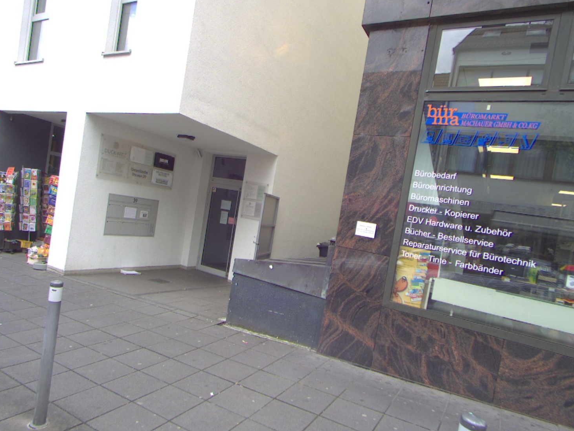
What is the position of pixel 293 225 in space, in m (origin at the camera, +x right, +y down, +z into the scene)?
(0.14, 0.24, 9.59)

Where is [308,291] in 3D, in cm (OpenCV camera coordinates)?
(25, 86, 458)

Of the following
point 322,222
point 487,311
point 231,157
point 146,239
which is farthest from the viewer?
point 322,222

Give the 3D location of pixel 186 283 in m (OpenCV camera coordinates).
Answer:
(-2.06, 1.35, 7.82)

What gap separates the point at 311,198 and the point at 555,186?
7385mm

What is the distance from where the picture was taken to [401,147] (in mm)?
4124

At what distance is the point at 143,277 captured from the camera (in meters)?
7.91

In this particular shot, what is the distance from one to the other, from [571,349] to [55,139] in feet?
35.5

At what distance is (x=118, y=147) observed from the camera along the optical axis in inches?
297

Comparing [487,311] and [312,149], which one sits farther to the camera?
[312,149]

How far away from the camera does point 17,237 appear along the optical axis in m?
9.04

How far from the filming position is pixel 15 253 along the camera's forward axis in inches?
338

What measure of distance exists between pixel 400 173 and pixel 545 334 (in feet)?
6.59

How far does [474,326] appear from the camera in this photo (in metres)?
3.66

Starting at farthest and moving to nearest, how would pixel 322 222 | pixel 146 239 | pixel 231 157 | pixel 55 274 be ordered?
pixel 322 222, pixel 231 157, pixel 146 239, pixel 55 274

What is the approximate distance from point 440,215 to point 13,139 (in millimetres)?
9308

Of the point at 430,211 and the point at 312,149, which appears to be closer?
the point at 430,211

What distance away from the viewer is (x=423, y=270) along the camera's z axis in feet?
13.4

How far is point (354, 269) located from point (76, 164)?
5.51 m

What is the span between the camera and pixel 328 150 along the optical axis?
10793 millimetres

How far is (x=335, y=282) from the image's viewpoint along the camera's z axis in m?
4.33

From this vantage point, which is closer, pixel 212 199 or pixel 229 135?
pixel 229 135

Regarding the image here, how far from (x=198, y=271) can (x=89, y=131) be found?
4.11 meters
